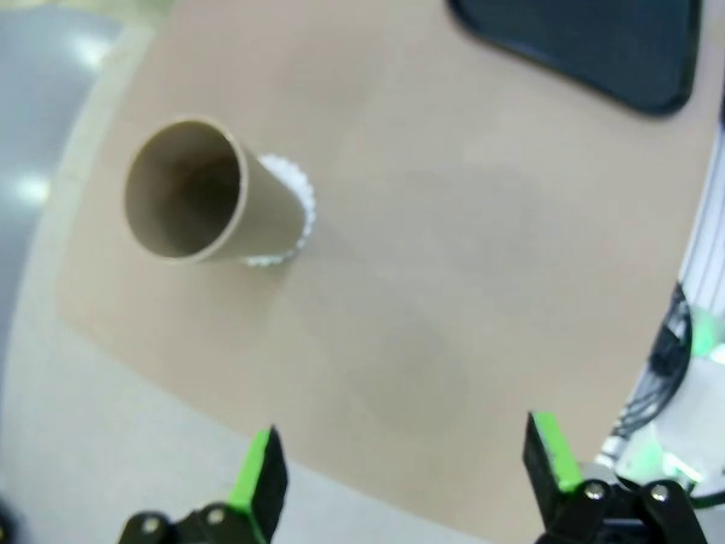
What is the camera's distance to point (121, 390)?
1.17m

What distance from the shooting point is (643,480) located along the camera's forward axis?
0.45m

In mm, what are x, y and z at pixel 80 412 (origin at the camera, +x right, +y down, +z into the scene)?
(-915, 449, 1188)

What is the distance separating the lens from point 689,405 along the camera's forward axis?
40.2 centimetres

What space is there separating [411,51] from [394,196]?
0.462ft

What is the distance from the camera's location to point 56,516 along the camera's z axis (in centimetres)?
123.8

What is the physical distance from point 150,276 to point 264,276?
0.413ft

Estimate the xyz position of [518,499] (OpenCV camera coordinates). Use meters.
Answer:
(0.146, 0.213, 0.361)

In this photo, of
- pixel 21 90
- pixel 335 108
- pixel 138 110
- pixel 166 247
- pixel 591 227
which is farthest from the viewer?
pixel 21 90

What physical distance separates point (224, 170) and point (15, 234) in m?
1.67

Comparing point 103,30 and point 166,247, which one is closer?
point 166,247

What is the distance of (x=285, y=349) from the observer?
0.39 meters

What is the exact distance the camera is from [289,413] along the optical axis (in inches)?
15.45

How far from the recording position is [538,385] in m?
0.36

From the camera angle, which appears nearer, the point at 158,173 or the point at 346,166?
the point at 158,173

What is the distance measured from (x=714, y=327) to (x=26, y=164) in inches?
81.80

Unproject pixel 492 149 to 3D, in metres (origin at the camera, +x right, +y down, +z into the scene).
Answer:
(0.113, -0.107, 0.366)

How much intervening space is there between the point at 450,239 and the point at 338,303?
111 millimetres

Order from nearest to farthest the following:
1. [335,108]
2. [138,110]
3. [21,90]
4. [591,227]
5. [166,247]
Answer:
[166,247], [591,227], [335,108], [138,110], [21,90]

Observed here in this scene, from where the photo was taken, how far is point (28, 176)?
1382 millimetres

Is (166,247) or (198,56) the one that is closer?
(166,247)

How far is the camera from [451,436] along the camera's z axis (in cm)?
37.1

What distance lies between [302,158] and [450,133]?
133mm
